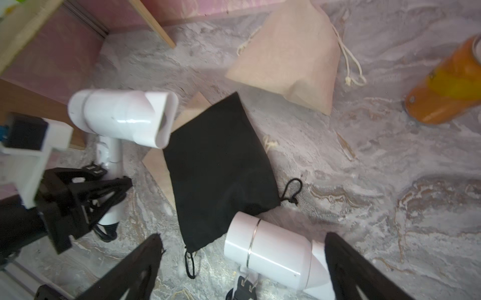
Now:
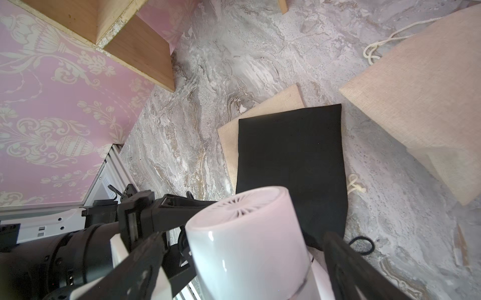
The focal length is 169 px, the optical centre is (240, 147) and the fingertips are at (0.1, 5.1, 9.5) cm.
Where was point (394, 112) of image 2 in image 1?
[263, 75]
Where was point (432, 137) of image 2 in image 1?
[288, 78]
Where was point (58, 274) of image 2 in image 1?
out of view
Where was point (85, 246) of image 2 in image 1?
out of view
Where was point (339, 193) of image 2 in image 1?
[261, 157]
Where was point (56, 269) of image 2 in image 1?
out of view
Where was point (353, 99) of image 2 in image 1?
[236, 77]
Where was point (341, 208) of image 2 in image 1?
[266, 168]
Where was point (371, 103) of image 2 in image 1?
[247, 76]
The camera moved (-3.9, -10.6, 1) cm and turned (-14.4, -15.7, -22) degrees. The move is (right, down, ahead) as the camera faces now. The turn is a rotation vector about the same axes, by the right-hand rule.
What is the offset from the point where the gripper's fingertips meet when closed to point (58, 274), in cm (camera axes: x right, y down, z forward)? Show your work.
Match in image 1: out of view, so can't triangulate
Depth: about 14.5 cm
Right of the camera: about -15.7 cm
Down from the camera: about 10.3 cm
From the fingertips = (right, down, depth) - fingertips = (-15.7, 10.3, 14.5) - (0.1, 5.1, 9.5) = (-15.8, 5.2, 5.0) cm
Between the fingers? no
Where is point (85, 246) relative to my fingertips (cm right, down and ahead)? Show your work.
Match in image 1: out of view, so can't triangulate
Depth: about 15.5 cm
Right of the camera: about -14.3 cm
Down from the camera: about 8.6 cm
From the fingertips = (right, down, depth) - fingertips = (-14.3, 8.6, 15.5) - (0.1, 5.1, 9.5) = (-14.4, 3.5, 6.0) cm
Between the fingers? no
